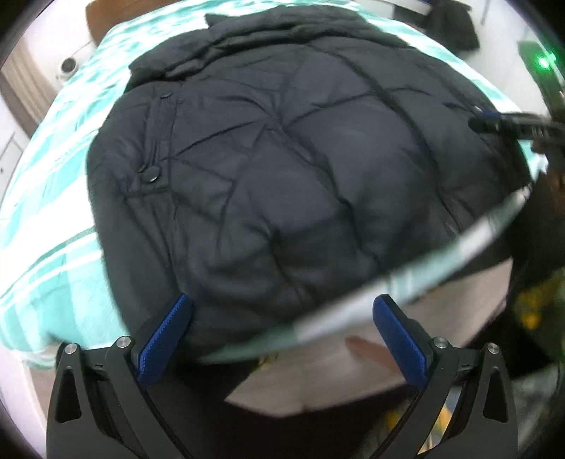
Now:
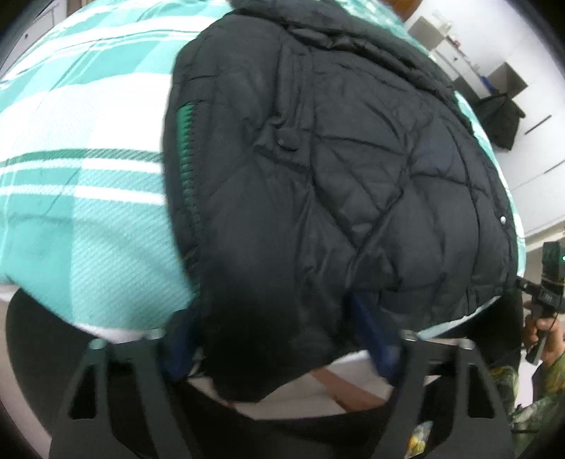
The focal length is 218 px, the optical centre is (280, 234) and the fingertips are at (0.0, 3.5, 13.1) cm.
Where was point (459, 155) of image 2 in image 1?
[353, 72]
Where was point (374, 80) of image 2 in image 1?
[236, 70]
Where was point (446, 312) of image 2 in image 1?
[408, 241]
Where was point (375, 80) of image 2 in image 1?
[237, 69]
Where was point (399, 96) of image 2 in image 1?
[265, 65]
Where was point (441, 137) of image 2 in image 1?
[317, 70]
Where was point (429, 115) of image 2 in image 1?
[303, 58]
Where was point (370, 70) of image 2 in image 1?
[235, 62]
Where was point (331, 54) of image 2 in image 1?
[199, 74]
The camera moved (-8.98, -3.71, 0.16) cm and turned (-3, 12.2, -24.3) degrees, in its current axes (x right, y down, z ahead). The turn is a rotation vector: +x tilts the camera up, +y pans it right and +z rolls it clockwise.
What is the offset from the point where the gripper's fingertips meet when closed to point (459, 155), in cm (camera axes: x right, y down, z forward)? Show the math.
In image 1: (353, 72)
Lens distortion: too large to triangulate
Depth by eye ~ 14.5 cm
Right of the camera ~ 17.0 cm
Down from the camera ~ -7.6 cm
From the fingertips = (right, down, depth) - fingertips = (17.0, -7.6, 14.5) - (0.0, 3.5, 13.1) = (17.0, -11.1, 1.4) cm
Is that point where the fingertips would close? no
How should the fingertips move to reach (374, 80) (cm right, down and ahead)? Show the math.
In image 1: (236, 70)
Lens distortion: too large to triangulate
Depth by eye ~ 13.8 cm
Right of the camera ~ 8.0 cm
Down from the camera ~ -13.1 cm
From the fingertips = (right, down, depth) - fingertips = (8.0, -13.1, 13.8) - (0.0, 3.5, 13.1) = (8.0, -16.6, 0.7) cm
Is that point where the fingertips would close? no
